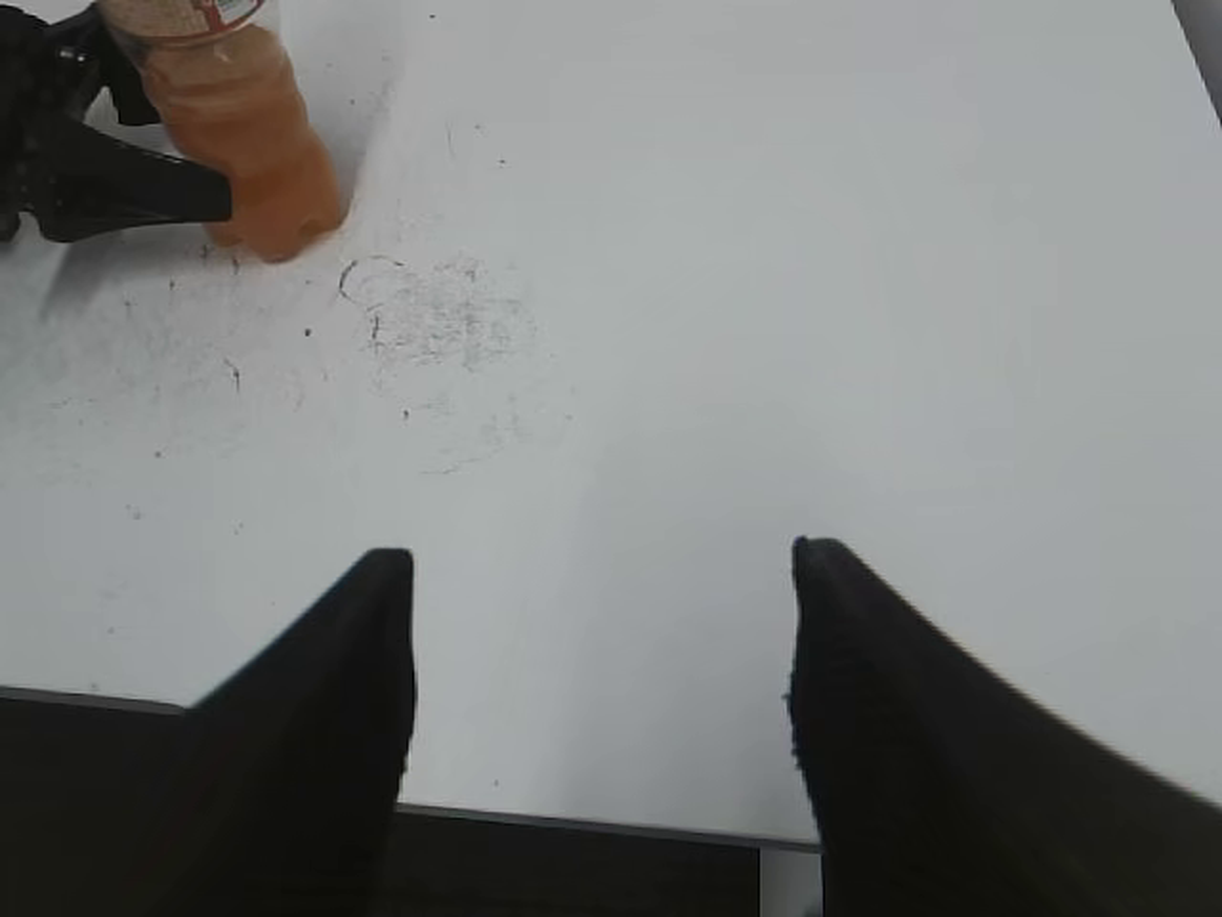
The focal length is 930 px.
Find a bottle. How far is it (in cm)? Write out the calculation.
Position in the image: (241, 132)
Edge pixels: (172, 140), (295, 78)
Size in the image = sqrt((295 - 172)^2 + (140 - 78)^2) = 138 px
True size ≈ 5.0 cm
Depth = focal length * true size / size in the image = 930 * 5.0 / 138 = 33.7 cm
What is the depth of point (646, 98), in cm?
49.1
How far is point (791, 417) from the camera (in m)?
0.383
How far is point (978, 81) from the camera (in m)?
0.498
